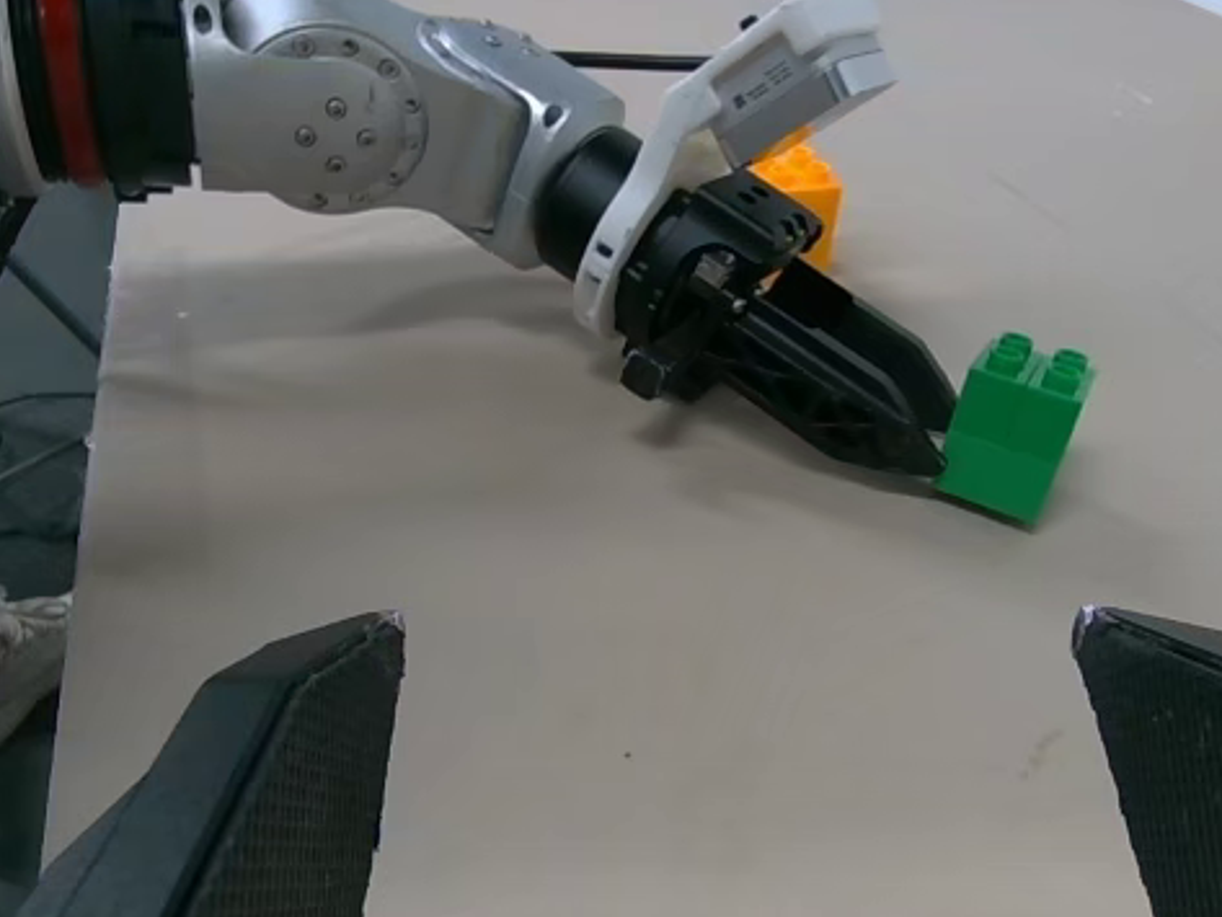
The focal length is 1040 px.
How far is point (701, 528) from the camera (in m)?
0.27
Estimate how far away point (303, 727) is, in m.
0.07
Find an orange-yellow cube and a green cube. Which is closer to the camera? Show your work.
Orange-yellow cube: at (820, 184), depth ≈ 36.1 cm
Green cube: at (1021, 404), depth ≈ 26.0 cm
Compare the depths: 26.0 < 36.1
Closer: green cube
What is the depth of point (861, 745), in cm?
21.6
